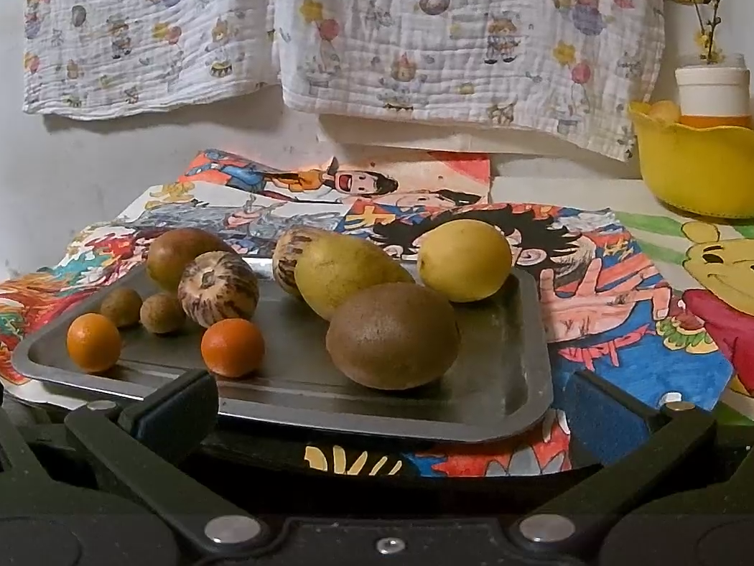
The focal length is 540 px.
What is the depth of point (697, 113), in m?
0.464
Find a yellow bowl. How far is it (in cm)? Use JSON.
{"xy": [717, 174], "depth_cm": 43.9}
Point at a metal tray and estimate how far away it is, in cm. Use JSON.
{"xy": [500, 383], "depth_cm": 26.0}
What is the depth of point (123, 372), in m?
0.277
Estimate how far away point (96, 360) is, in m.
0.263
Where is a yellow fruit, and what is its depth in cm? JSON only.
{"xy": [464, 261], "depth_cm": 33.1}
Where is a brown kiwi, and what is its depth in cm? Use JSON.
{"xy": [393, 336], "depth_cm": 24.0}
